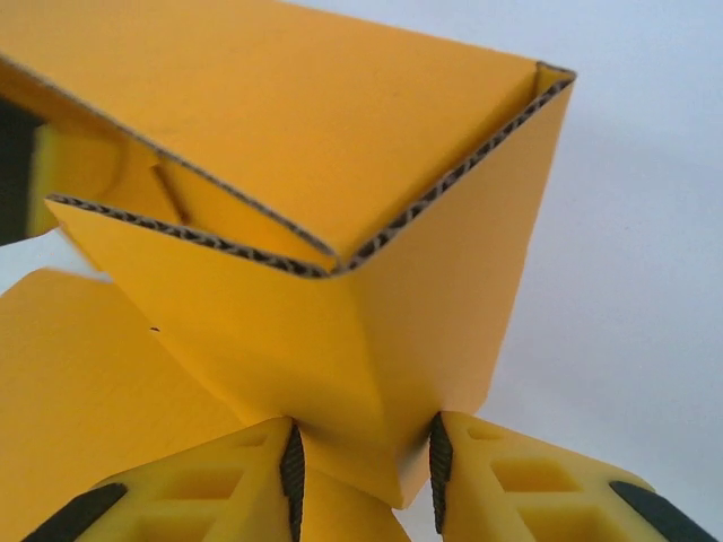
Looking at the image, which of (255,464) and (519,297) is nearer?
(255,464)

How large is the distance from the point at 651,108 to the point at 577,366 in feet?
0.49

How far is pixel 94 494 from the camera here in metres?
0.06

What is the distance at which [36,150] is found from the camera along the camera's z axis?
0.13 metres

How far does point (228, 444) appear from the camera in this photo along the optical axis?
0.08 meters

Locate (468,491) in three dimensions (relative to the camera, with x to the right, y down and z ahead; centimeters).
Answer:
(1.5, 3.3, 6.4)

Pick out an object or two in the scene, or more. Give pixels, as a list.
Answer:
- paper box (339,158)

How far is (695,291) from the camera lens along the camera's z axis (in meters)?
0.21

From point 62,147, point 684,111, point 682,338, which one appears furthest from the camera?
point 684,111

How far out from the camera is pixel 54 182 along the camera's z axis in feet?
0.44

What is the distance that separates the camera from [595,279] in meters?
0.21

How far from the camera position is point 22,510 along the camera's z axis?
0.15 m

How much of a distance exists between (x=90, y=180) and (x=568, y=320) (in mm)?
205

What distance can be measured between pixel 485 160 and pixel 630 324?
7.36 inches

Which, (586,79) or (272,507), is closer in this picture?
(272,507)

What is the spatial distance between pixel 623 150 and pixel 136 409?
26.3 cm

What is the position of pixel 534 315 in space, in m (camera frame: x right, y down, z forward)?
(0.082, 0.022, 0.212)

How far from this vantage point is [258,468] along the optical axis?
6.9cm
